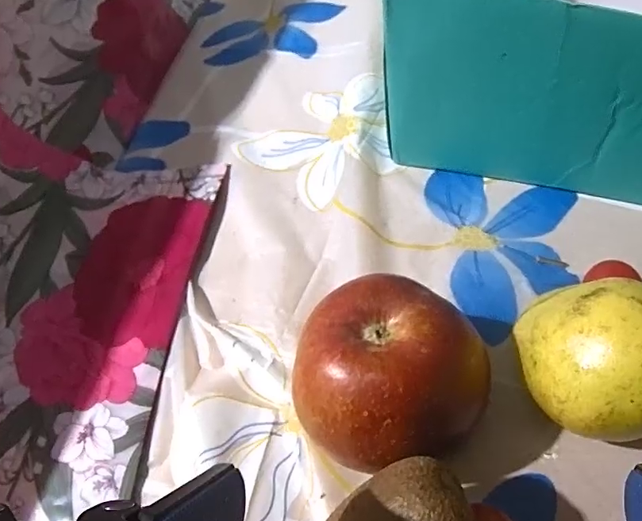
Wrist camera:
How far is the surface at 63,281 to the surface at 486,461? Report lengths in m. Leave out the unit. 0.230
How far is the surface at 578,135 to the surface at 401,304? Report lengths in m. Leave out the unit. 0.135
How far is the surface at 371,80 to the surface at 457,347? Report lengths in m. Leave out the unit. 0.212
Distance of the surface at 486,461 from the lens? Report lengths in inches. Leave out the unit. 8.3
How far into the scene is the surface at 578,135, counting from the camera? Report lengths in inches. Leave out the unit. 10.1
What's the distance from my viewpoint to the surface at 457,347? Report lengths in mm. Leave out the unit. 189
